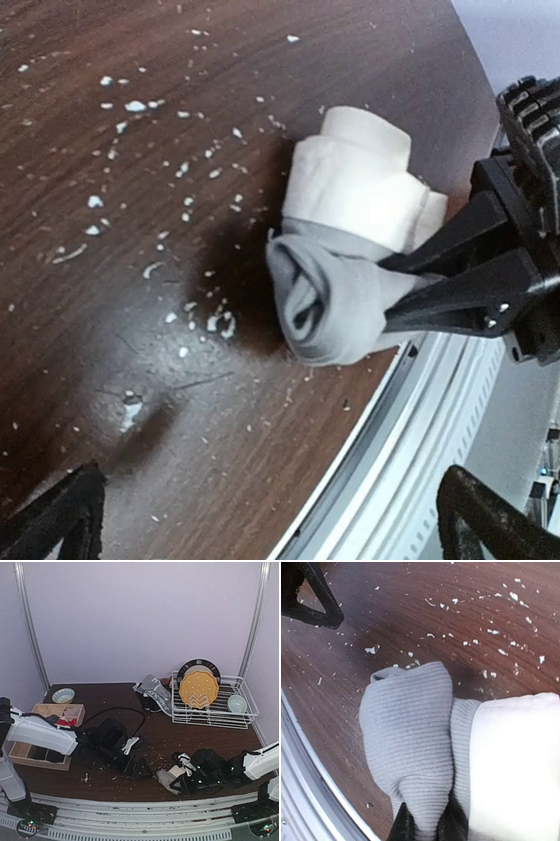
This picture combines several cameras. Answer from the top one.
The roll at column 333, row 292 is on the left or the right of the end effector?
Right, I think.
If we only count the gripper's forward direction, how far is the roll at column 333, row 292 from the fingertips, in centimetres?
Close to 6.0 cm.
